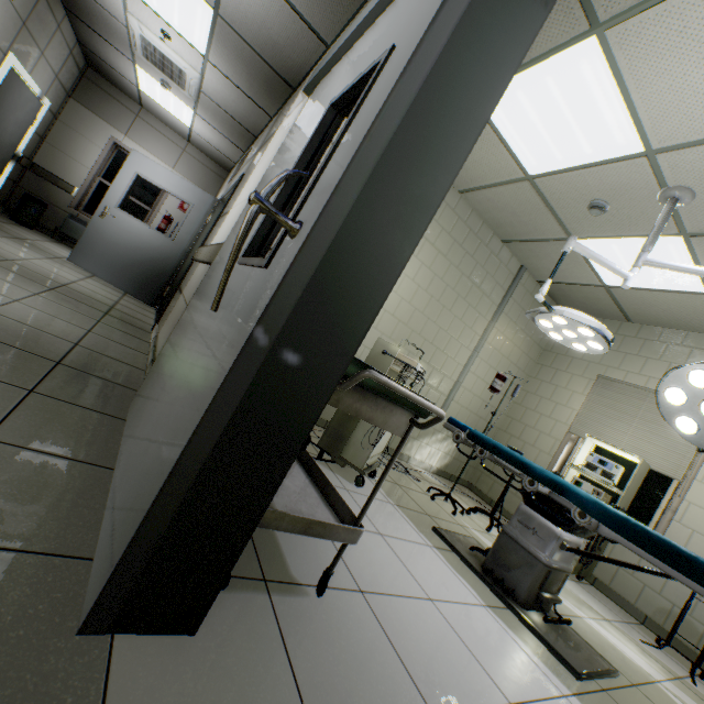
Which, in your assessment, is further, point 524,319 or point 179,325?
point 524,319

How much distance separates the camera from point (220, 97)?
5.21 meters

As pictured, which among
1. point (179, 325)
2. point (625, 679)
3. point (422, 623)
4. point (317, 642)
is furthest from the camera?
point (625, 679)

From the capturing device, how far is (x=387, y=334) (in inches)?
171

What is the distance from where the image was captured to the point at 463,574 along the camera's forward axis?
237 cm

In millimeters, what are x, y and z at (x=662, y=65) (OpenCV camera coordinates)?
(1824, -1682, 2066)

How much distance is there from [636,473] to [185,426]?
471 centimetres

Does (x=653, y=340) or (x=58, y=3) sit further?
(x=58, y=3)

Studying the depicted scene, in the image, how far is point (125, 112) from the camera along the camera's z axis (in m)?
7.30

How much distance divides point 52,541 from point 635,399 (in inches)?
224

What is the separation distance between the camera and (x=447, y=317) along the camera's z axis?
4711 mm

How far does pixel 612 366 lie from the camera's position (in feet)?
16.2

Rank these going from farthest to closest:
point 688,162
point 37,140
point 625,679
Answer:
point 37,140 > point 688,162 > point 625,679

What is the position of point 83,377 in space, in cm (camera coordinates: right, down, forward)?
(-160, 15, 209)

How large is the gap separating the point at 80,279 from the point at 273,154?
360cm

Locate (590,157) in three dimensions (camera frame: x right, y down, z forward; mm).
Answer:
(1953, -1592, 2887)

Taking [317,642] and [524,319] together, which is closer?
[317,642]

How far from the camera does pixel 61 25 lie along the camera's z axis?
540cm

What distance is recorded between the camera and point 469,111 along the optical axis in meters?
0.98

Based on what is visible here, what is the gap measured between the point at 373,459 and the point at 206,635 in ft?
7.31

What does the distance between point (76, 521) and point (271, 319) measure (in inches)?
37.8

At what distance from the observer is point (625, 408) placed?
4.55 meters

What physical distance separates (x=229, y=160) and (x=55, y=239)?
3.93 meters
